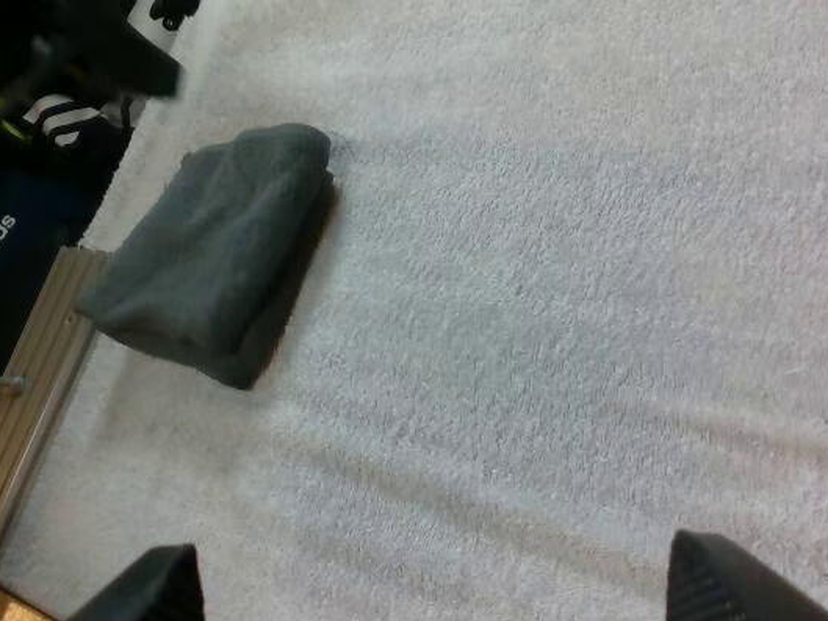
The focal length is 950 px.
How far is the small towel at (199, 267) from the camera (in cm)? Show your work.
Actual size: about 15.1 cm
Endpoints: (164, 356), (255, 130)
Size in the image = sqrt((255 - 164)^2 + (356 - 130)^2) = 244 px
Distance = focal length * actual size / size in the image = 950 * 15.1 / 244 = 58.8 cm
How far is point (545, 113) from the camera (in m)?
0.513
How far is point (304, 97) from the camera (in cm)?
64.9
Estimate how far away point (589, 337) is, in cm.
44.5
